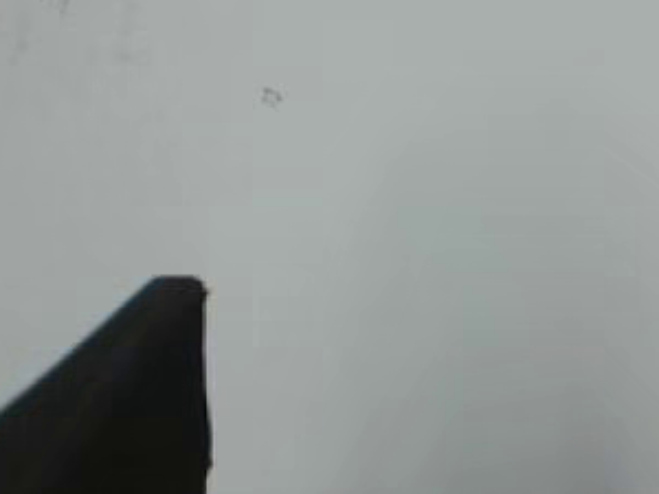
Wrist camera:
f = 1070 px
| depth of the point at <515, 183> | 404mm |
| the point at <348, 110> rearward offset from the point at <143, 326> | 316mm |
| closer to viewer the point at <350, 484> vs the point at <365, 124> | The point at <350, 484> |
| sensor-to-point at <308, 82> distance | 430mm |
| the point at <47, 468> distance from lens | 85mm |
